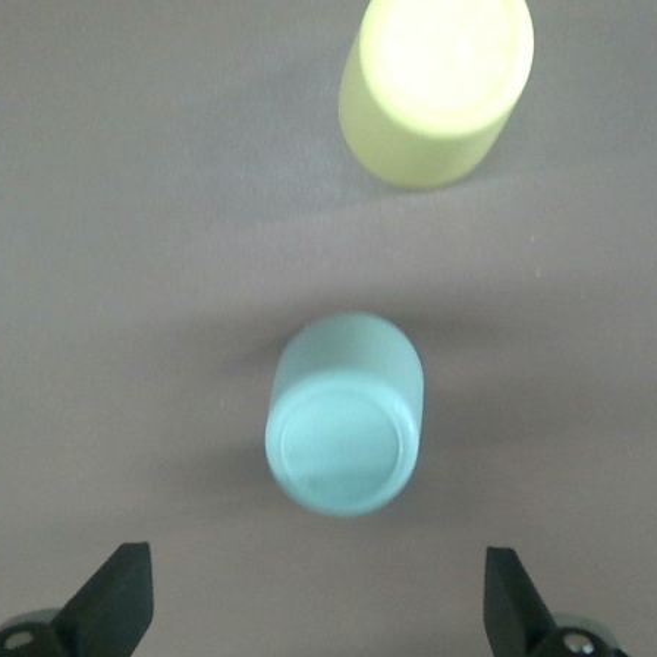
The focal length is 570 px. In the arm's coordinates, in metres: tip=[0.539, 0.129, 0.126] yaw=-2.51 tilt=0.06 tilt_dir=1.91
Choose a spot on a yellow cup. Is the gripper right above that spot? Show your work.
Yellow cup: at (437, 69)
Where the gripper would land: (333, 492)
Gap right in the image ≈ 0.036 m
Gap up in the image ≈ 0.146 m
Image right, in the arm's axes = (cos(yaw), sin(yaw)) = (cos(-2.51), sin(-2.51)) = (-0.807, -0.590)
Image up, in the arm's axes = (-sin(yaw), cos(yaw)) = (0.590, -0.807)
Move = gap right × image right + gap up × image up = 0.036 × (-0.807, -0.590) + 0.146 × (0.590, -0.807) = (0.057, -0.139) m
New position = tip + move = (0.539, 0.129) + (0.057, -0.139) = (0.596, -0.010) m
Distance to move = √(0.057² + (-0.139)²) = 0.150 m
Lined up (within 0.02 m)? 0.150 ≥ 0.02, so no
